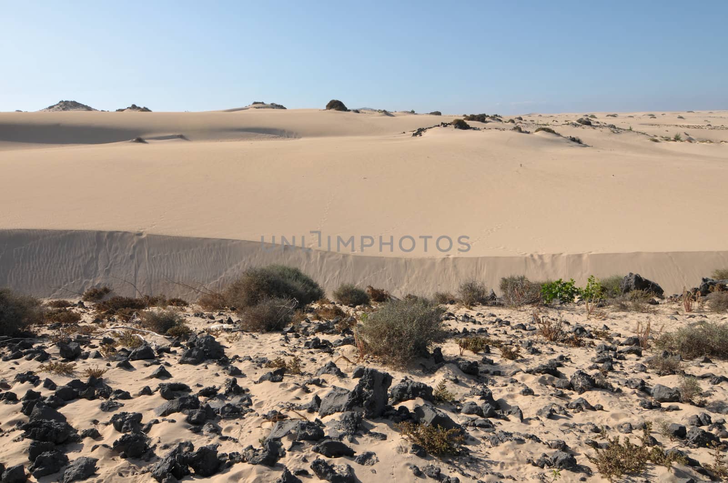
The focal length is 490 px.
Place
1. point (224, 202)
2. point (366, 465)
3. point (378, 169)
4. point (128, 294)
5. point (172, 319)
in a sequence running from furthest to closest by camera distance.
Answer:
1. point (378, 169)
2. point (224, 202)
3. point (128, 294)
4. point (172, 319)
5. point (366, 465)

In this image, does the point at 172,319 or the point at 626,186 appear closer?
the point at 172,319

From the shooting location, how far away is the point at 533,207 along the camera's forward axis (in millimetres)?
14156

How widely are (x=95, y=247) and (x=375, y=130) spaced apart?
2700cm

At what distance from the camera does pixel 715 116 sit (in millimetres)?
63875

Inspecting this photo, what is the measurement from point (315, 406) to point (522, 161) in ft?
56.1

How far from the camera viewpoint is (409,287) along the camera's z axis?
10.6m

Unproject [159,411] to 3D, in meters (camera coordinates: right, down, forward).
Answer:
(-1.73, 1.44, 4.11)

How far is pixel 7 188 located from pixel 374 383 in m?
14.0

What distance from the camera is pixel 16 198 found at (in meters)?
12.8

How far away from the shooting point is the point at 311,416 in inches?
162

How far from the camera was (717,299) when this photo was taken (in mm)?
7527

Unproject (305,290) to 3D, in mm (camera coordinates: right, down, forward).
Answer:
(-1078, 909, 9039)

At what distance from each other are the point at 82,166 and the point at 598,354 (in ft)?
54.3

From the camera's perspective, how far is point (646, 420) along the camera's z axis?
406 centimetres

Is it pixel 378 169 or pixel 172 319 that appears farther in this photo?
pixel 378 169

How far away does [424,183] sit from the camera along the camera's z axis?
53.2 ft

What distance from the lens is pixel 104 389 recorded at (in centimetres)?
452

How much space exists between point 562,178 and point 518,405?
13913 mm

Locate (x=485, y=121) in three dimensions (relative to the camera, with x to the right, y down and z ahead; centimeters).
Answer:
(903, -896, 3625)

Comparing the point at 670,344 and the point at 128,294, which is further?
the point at 128,294

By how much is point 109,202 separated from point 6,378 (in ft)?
30.0

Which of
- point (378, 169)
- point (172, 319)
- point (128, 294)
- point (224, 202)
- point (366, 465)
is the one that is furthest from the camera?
point (378, 169)
